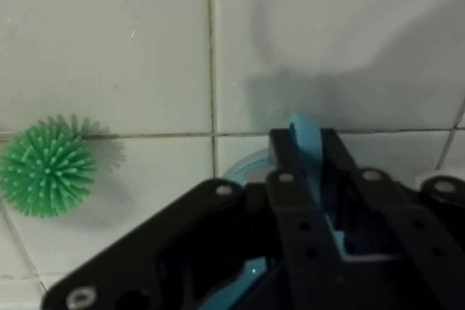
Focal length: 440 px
1. Suppose the planner flips the frame vertically. Which side, right or left, holds the green spiky ball?
left
2. If this photo were printed mirror-reversed across a two-page spread, which page would the green spiky ball be on, right or left?
right
